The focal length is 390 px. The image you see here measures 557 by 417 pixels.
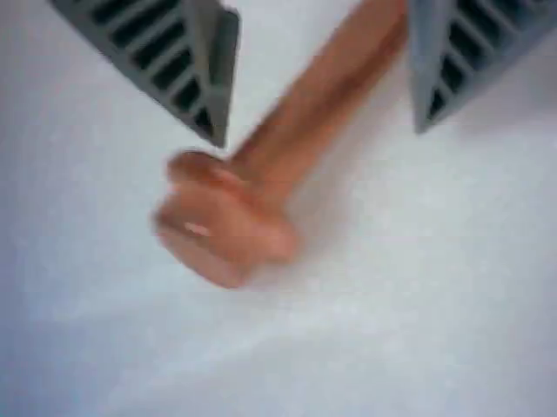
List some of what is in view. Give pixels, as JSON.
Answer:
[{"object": "copper-coloured metal bolt", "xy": [248, 204]}]

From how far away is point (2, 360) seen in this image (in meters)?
0.151
